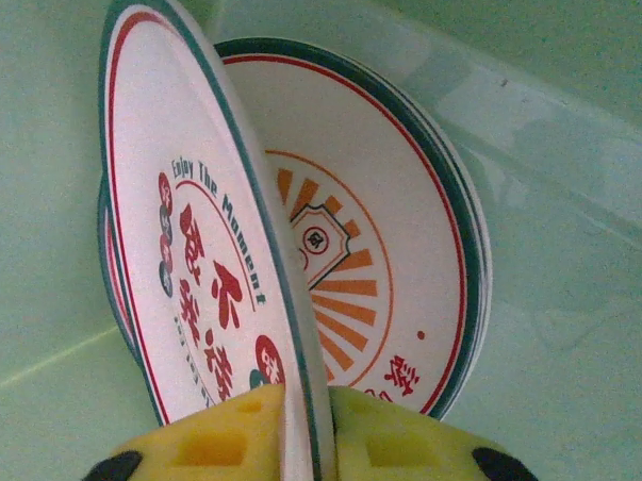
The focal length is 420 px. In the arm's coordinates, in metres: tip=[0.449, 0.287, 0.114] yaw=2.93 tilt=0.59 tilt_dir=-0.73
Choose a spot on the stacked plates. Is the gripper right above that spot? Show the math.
Stacked plates: at (389, 248)
Where the gripper would land: (396, 319)
Gap right in the picture ≈ -0.003 m
Gap up in the picture ≈ 0.026 m
Picture right, in the arm's axes = (cos(yaw), sin(yaw)) = (cos(2.93), sin(2.93)) = (-0.978, 0.210)
Picture up, in the arm's axes = (-sin(yaw), cos(yaw)) = (-0.210, -0.978)
Move = gap right × picture right + gap up × picture up = -0.003 × (-0.978, 0.210) + 0.026 × (-0.210, -0.978) = (-0.003, -0.026) m
Target = tip + move = (0.449, 0.287) + (-0.003, -0.026) = (0.446, 0.261) m
Distance to move = √((-0.003)² + (-0.026)²) = 0.026 m
Lined up (within 0.02 m)? 0.026 ≥ 0.02, so no
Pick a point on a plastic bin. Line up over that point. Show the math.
Plastic bin: at (559, 152)
Where the gripper would land: (396, 319)
Gap right in the picture ≈ 0.046 m
Gap up in the picture ≈ 0.057 m
Picture right, in the arm's axes = (cos(yaw), sin(yaw)) = (cos(2.93), sin(2.93)) = (-0.978, 0.210)
Picture up, in the arm's axes = (-sin(yaw), cos(yaw)) = (-0.210, -0.978)
Move = gap right × picture right + gap up × picture up = 0.046 × (-0.978, 0.210) + 0.057 × (-0.210, -0.978) = (-0.057, -0.046) m
Target = tip + move = (0.449, 0.287) + (-0.057, -0.046) = (0.392, 0.241) m
Distance to move = √((-0.057)² + (-0.046)²) = 0.073 m
Lined up already (within 0.02 m)? 0.073 ≥ 0.02, so no
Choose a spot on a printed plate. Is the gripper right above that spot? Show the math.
Printed plate: at (197, 269)
Where the gripper would land: (396, 319)
Gap right in the picture ≈ -0.059 m
Gap up in the picture ≈ 0.019 m
Picture right, in the arm's axes = (cos(yaw), sin(yaw)) = (cos(2.93), sin(2.93)) = (-0.978, 0.210)
Picture up, in the arm's axes = (-sin(yaw), cos(yaw)) = (-0.210, -0.978)
Move = gap right × picture right + gap up × picture up = -0.059 × (-0.978, 0.210) + 0.019 × (-0.210, -0.978) = (0.054, -0.031) m
Target = tip + move = (0.449, 0.287) + (0.054, -0.031) = (0.503, 0.256) m
Distance to move = √(0.054² + (-0.031)²) = 0.062 m
Lined up (within 0.02 m)? 0.062 ≥ 0.02, so no
